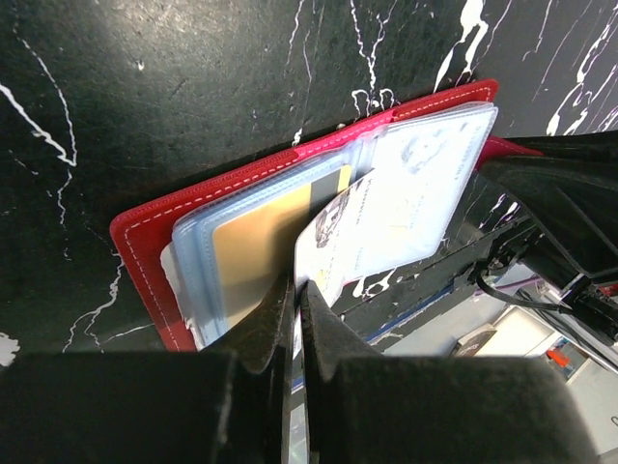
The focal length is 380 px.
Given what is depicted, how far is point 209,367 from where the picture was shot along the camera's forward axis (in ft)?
0.108

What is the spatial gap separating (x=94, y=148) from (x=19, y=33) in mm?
25

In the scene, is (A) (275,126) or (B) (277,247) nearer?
(A) (275,126)

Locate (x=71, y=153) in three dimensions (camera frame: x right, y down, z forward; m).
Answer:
(-0.050, -0.018, 0.082)

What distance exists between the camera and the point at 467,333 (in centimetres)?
69.4

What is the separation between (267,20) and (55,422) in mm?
89

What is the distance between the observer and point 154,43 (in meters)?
0.077

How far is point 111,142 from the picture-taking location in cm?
8.5

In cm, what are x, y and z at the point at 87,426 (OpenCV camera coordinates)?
(-1.7, 1.5, 3.0)

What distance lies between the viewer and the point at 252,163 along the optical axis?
0.373ft

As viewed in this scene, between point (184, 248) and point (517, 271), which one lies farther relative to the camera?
point (517, 271)

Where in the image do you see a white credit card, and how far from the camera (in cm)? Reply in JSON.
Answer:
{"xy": [333, 242], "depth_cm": 15.6}

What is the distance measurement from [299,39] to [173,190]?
0.052 meters

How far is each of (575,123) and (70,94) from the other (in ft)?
1.049

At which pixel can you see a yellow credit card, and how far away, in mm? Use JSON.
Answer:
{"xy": [256, 246], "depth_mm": 131}

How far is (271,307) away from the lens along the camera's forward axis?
0.106m

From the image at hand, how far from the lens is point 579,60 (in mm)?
207

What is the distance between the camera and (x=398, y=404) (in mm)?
31

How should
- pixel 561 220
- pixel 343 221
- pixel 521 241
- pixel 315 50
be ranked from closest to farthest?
pixel 315 50 < pixel 343 221 < pixel 561 220 < pixel 521 241
